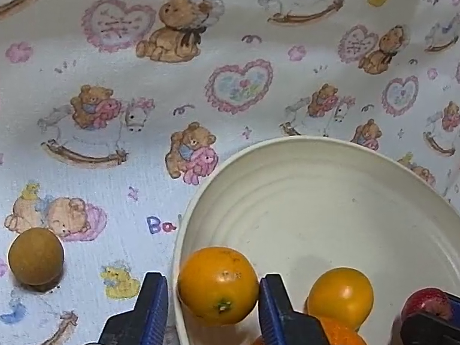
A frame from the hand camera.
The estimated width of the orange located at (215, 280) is 2.7 centimetres.
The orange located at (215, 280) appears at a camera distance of 11.6 centimetres.
